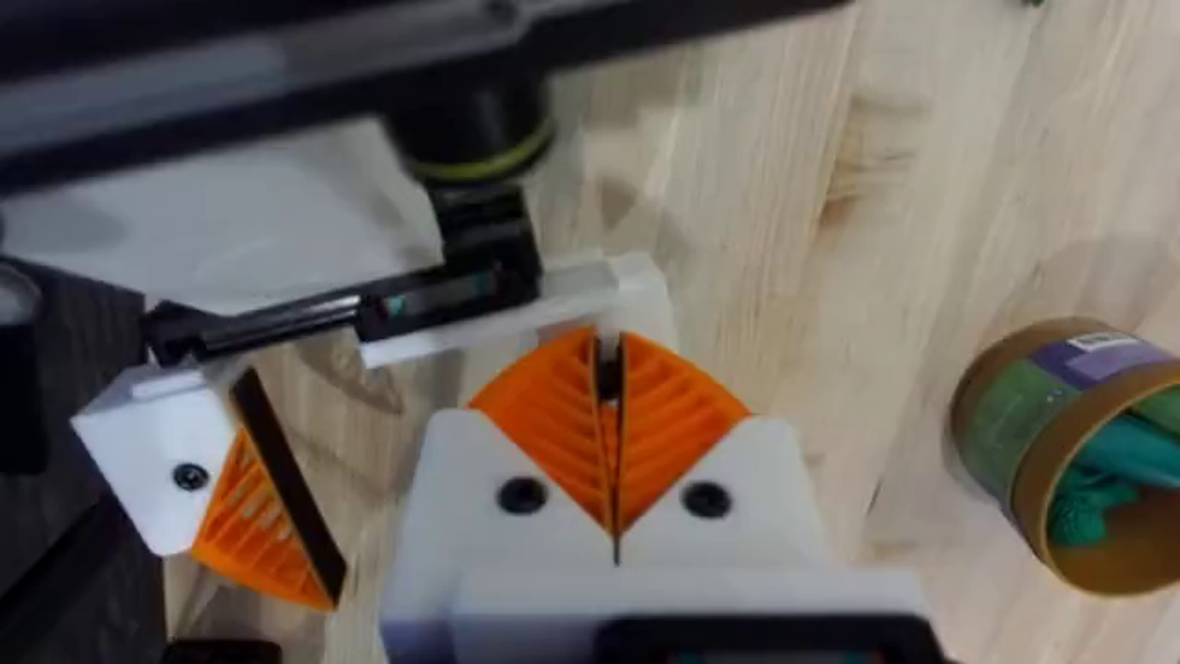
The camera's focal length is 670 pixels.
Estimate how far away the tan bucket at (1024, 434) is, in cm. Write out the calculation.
Physical span: about 15.1 cm
Edge pixels: (1063, 320), (1063, 580)
Apparent span = 580 - 320 = 260 px
Depth = focal length * physical span / apparent span = 670 * 15.1 / 260 = 38.9 cm
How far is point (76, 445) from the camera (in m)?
1.32
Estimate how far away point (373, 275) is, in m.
0.17
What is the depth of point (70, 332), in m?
1.25
